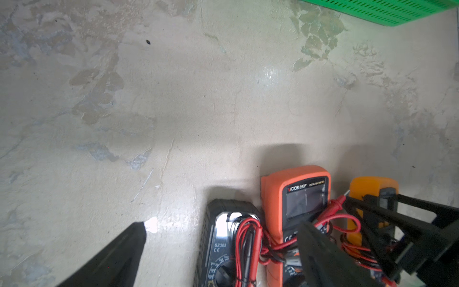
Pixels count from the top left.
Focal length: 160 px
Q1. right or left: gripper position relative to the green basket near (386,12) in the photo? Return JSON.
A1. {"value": "left"}

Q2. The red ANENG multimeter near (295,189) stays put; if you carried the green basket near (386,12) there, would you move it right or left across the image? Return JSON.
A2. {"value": "left"}

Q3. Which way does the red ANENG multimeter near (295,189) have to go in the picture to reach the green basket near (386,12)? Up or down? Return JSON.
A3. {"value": "up"}

